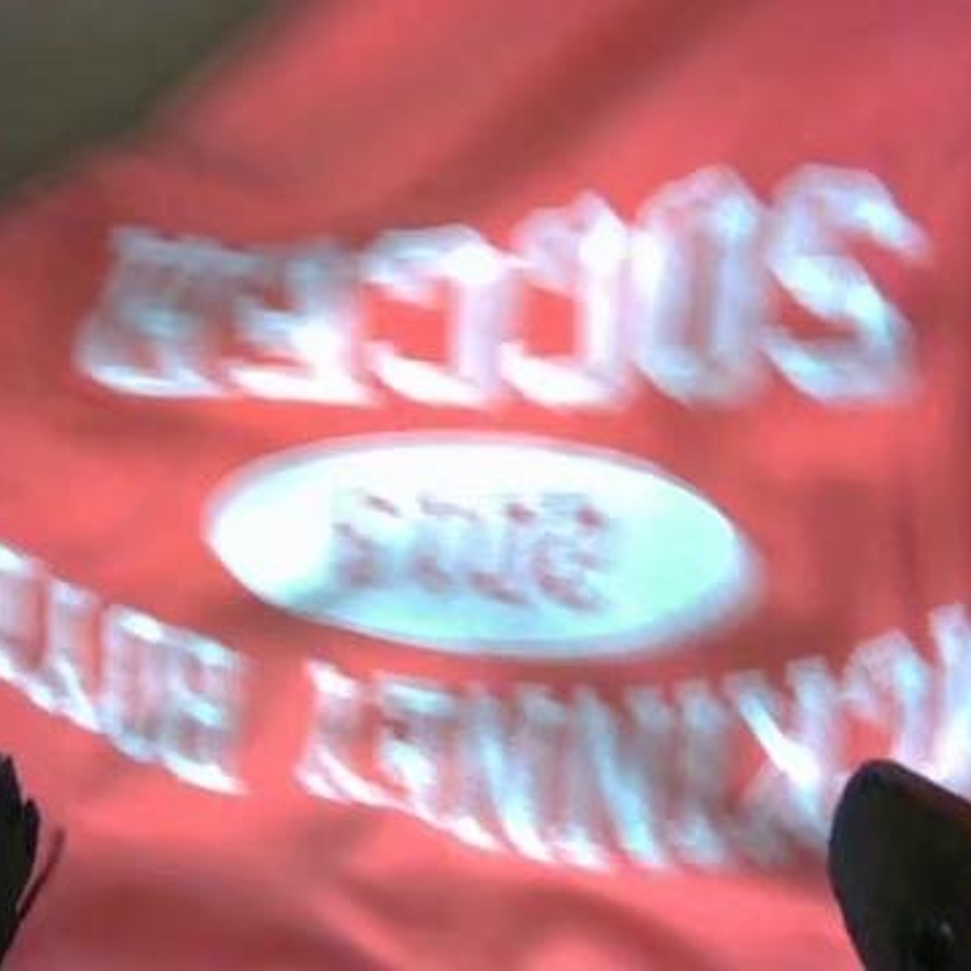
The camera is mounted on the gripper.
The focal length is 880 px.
fingertips—the red T-shirt @ (465, 405) distance? In centimetres, please. Answer in JSON. -> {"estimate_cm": 16.0}
